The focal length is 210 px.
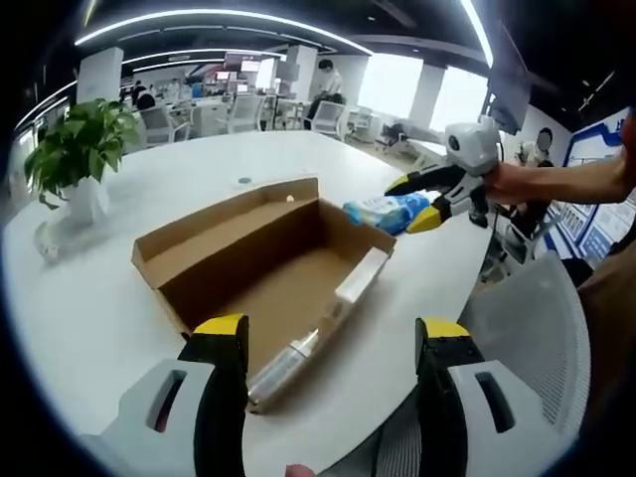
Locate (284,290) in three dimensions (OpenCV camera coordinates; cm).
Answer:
(-6.3, 8.8, 29.8)

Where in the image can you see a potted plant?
[75,149]

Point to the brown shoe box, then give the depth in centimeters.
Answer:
(268,268), 32.1 centimeters

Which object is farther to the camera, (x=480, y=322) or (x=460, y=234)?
(x=460, y=234)

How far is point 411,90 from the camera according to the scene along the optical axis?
3.974m

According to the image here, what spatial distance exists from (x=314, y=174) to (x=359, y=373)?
1.900 feet

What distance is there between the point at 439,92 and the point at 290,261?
207.96 inches

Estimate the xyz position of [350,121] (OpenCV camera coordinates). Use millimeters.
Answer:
(526, -2498, 4346)

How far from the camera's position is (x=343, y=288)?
9.81 inches

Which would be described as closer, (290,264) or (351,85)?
(290,264)

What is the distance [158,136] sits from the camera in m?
1.607

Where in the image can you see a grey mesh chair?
(537,328)

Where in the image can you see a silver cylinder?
(283, 362)

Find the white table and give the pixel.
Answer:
(119,319)

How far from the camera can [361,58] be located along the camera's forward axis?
440.0 centimetres

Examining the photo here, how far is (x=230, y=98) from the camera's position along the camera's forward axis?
264.3 centimetres

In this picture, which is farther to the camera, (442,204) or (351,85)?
(351,85)

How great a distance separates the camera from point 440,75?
10.966ft

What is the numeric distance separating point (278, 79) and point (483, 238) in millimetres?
3889

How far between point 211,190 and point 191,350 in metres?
0.504

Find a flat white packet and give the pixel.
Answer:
(360, 276)

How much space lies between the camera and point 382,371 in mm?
224

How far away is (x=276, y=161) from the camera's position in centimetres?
70.4
